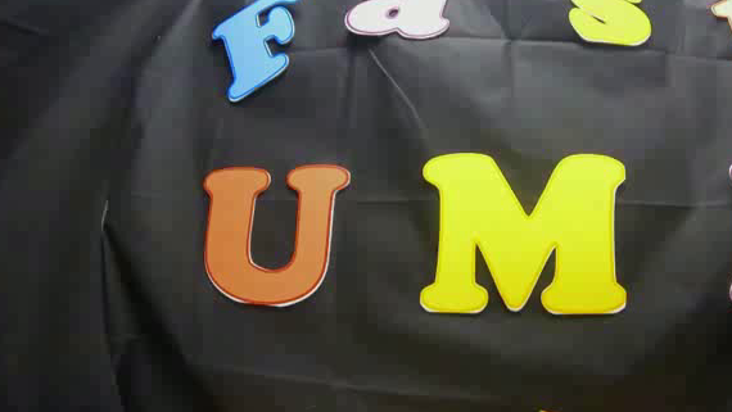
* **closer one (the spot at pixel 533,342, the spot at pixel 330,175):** The spot at pixel 533,342.
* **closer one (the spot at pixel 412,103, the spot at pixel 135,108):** The spot at pixel 412,103.
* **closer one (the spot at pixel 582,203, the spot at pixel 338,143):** The spot at pixel 582,203.
